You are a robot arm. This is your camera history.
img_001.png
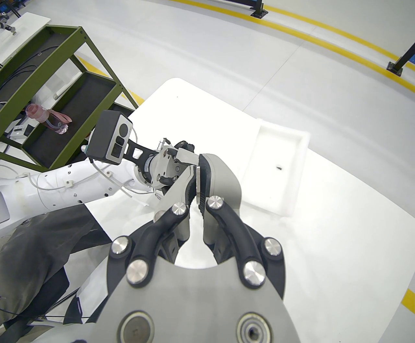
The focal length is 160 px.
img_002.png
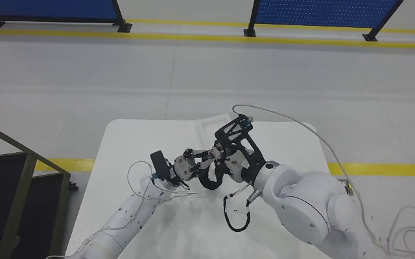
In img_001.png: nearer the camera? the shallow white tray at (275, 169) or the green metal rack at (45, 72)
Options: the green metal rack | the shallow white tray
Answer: the shallow white tray
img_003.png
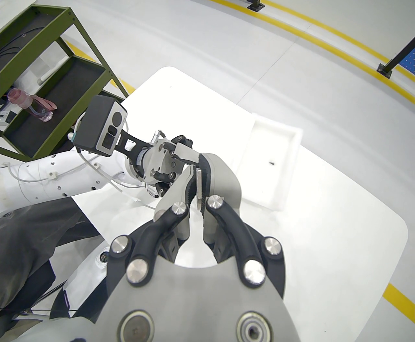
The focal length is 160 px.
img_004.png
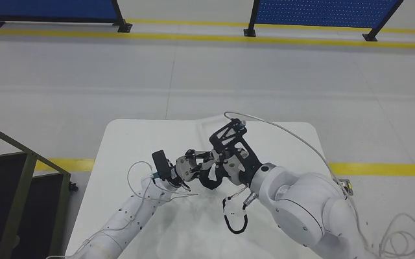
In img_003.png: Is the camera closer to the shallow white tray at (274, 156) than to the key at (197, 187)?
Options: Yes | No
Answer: No
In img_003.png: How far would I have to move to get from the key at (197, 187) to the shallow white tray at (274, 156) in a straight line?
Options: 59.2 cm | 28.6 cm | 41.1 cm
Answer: 41.1 cm
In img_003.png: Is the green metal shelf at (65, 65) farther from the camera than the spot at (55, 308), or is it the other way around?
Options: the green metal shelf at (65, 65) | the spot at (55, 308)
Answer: the green metal shelf at (65, 65)
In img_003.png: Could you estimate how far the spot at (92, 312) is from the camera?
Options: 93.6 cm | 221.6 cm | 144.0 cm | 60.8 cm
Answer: 60.8 cm
